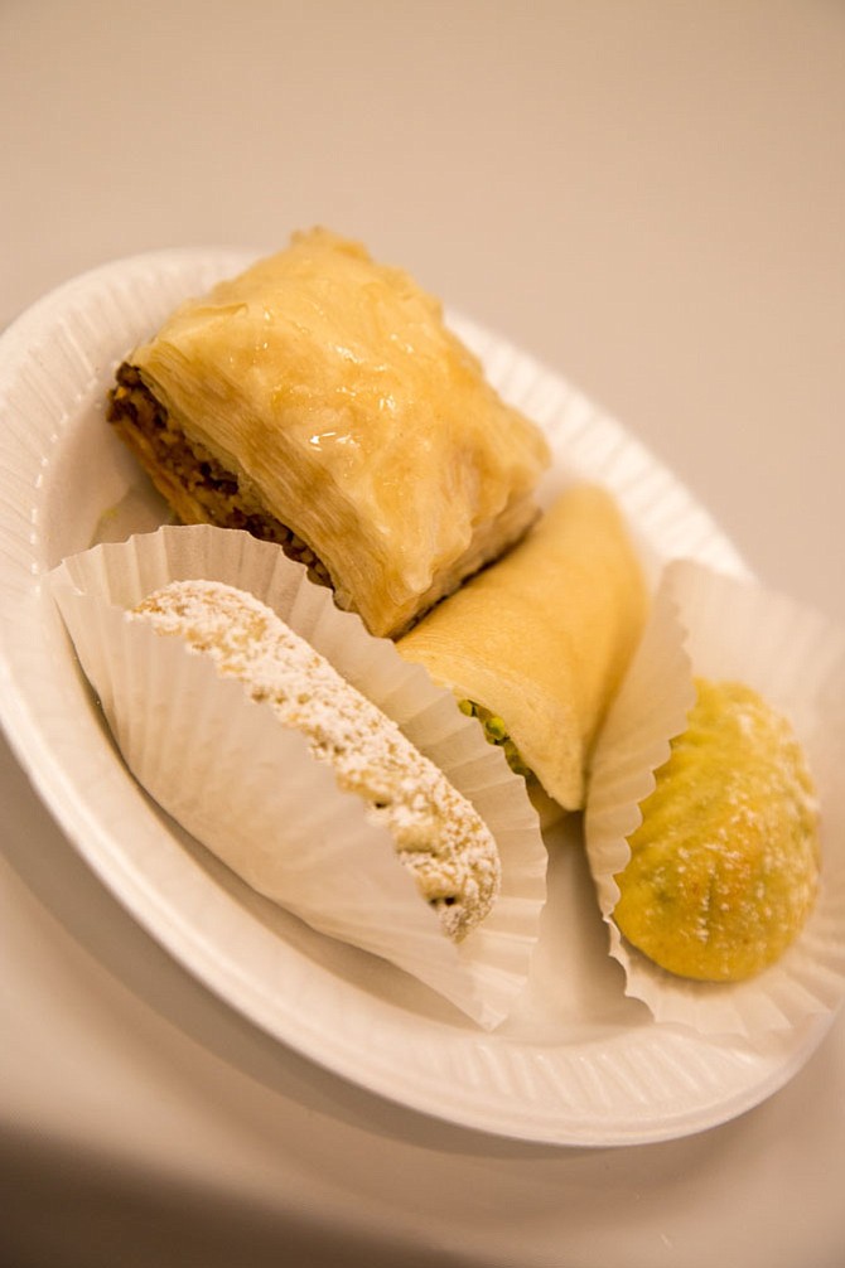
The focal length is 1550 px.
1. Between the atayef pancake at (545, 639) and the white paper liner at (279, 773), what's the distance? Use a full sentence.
The Euclidean distance from the atayef pancake at (545, 639) to the white paper liner at (279, 773) measures 6.3 cm.
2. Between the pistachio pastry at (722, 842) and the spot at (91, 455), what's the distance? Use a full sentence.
The Euclidean distance from the pistachio pastry at (722, 842) to the spot at (91, 455) measures 10.7 cm.
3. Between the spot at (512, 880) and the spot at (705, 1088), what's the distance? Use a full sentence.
The Euclidean distance from the spot at (512, 880) to the spot at (705, 1088) measures 3.7 cm.
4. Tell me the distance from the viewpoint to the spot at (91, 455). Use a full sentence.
From the viewpoint of this photo, the spot at (91, 455) is 22.3 cm away.
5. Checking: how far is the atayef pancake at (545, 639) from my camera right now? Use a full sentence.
The range from the camera to the atayef pancake at (545, 639) is 23.6 cm.
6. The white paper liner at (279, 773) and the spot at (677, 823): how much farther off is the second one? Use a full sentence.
Relative to the white paper liner at (279, 773), the spot at (677, 823) is further back by 4.1 cm.
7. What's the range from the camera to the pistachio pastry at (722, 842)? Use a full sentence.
In this image, the depth of the pistachio pastry at (722, 842) is roughly 22.4 cm.
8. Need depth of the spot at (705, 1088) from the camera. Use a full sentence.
The estimated depth of the spot at (705, 1088) from the camera is 20.6 cm.
